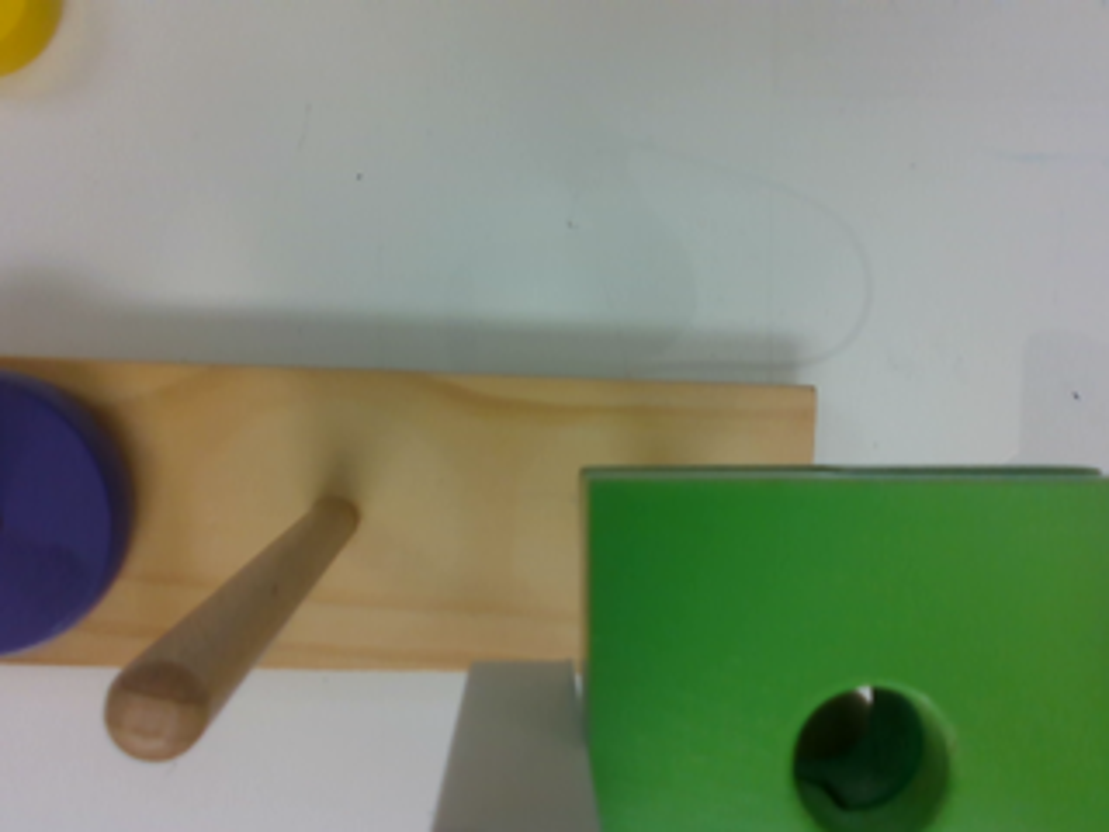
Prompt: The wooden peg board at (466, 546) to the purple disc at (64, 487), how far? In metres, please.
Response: My estimate is 0.109 m.

